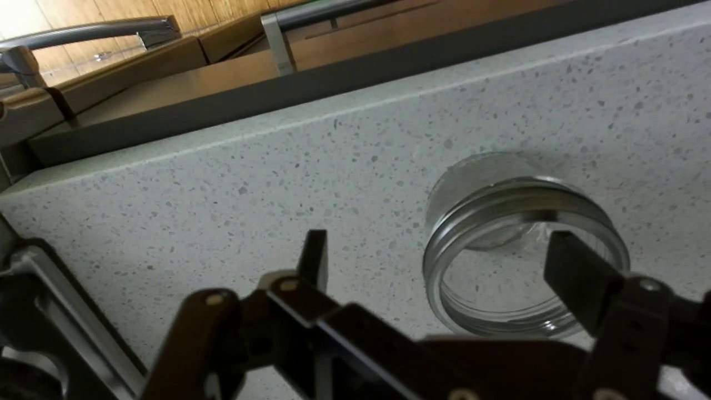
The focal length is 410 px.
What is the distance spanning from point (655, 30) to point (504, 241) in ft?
0.44

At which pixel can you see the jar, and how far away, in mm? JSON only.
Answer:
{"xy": [489, 205], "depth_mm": 177}

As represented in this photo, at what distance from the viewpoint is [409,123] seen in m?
0.22

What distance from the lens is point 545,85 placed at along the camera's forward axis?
0.21m

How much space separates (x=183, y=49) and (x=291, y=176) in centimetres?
36.7

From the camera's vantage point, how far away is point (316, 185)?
237 millimetres

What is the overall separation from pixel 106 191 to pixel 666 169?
12.69 inches

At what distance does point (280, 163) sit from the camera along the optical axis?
230mm

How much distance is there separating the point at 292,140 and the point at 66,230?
0.15 m

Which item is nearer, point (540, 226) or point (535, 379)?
point (535, 379)

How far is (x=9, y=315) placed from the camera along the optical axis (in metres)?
0.24

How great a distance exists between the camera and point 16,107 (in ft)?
0.90

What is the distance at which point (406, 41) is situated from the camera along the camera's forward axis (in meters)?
0.24

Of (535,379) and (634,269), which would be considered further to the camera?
(634,269)

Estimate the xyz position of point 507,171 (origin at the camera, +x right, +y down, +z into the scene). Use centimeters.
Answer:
(7.1, -1.4, 19.4)

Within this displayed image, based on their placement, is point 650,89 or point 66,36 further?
point 66,36

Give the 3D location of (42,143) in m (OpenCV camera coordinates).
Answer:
(-0.208, -0.038, 0.268)

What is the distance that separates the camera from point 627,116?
0.22m
